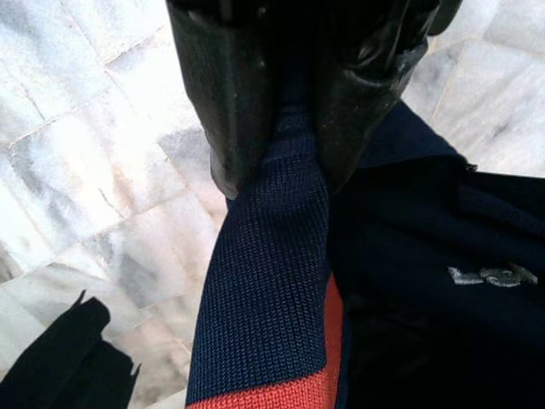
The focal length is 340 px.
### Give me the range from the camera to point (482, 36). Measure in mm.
665

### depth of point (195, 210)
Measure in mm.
834

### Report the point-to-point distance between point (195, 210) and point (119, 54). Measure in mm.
367

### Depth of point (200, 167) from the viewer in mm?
785

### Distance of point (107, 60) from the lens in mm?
686

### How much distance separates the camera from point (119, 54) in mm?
680

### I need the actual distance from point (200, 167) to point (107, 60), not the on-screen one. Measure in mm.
283

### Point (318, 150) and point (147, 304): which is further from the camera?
point (147, 304)

